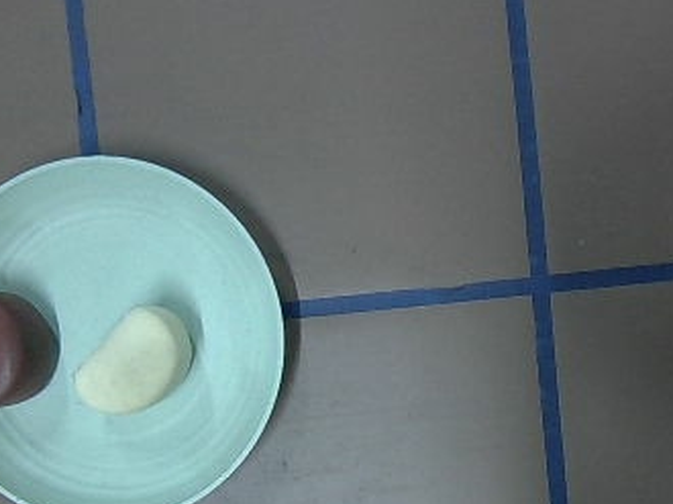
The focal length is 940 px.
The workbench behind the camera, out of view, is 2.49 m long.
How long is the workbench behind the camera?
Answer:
2.49 m long
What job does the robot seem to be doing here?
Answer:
It may be about to pick up or sort the items on the plate, though no action is visible.
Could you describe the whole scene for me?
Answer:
A pale green round plate sits at the left on a grey surface, partly cut off by the frame. On it are a smooth, pale yellow curved item and a dark reddish-brown rounded item that is only partly visible. Strips of blue tape cross the surface in a grid-like pattern.
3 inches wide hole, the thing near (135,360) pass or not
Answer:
yes
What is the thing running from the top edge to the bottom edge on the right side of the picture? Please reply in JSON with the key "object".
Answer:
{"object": "strip of blue tape"}
